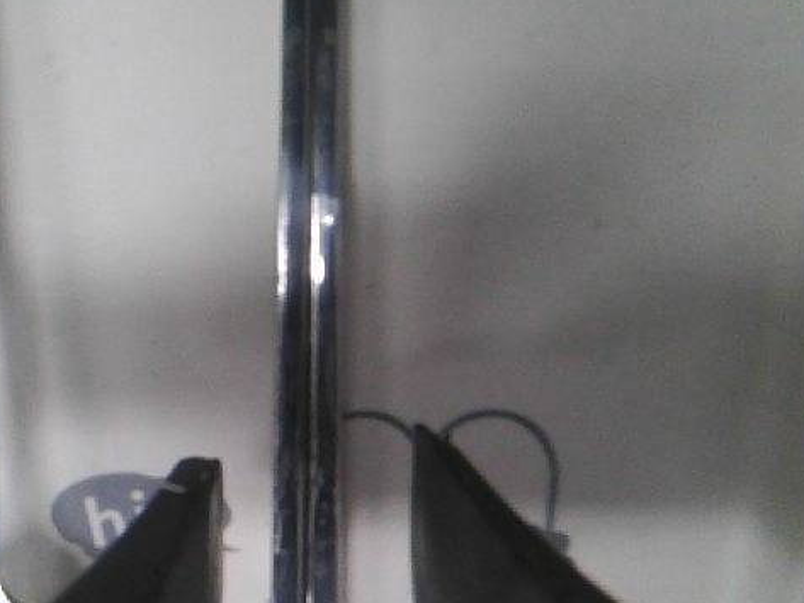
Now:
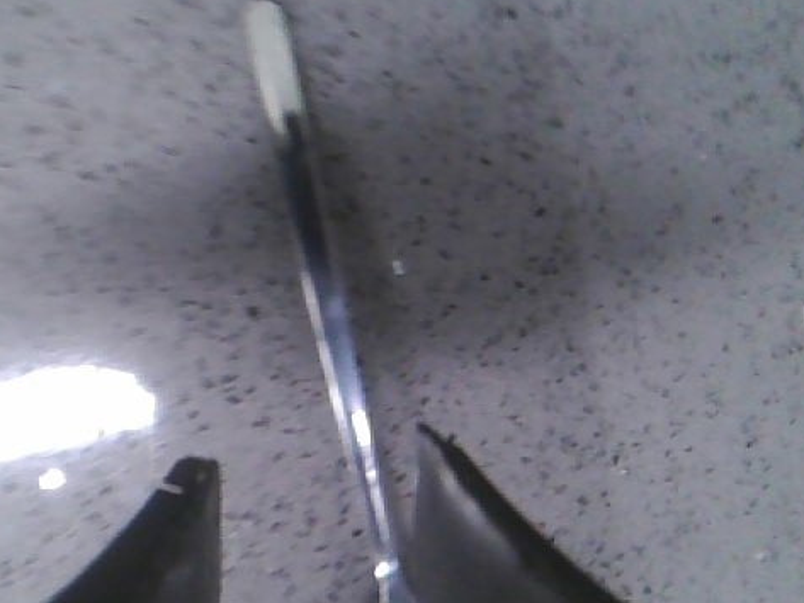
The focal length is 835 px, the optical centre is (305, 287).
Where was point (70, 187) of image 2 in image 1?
out of view
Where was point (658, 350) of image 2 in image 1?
out of view
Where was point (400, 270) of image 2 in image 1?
out of view
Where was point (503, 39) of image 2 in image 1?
out of view
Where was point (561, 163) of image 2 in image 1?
out of view
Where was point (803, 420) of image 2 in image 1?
out of view
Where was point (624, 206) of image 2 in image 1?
out of view
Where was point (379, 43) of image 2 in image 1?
out of view
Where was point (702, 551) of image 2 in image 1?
out of view
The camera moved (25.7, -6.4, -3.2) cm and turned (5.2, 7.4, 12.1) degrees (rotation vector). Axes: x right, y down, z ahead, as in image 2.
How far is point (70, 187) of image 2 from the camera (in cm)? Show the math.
In image 1: out of view, so can't triangulate
Depth ~ 18.4 cm
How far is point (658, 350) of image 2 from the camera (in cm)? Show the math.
In image 1: out of view, so can't triangulate
Depth ~ 20.7 cm
